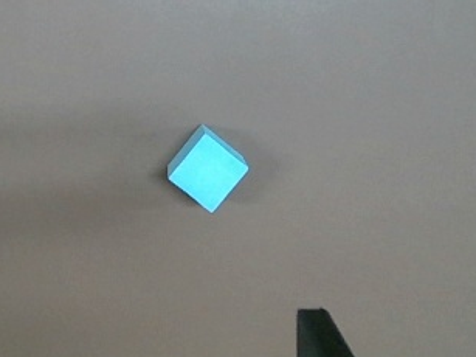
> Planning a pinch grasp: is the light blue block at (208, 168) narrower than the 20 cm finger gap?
Yes
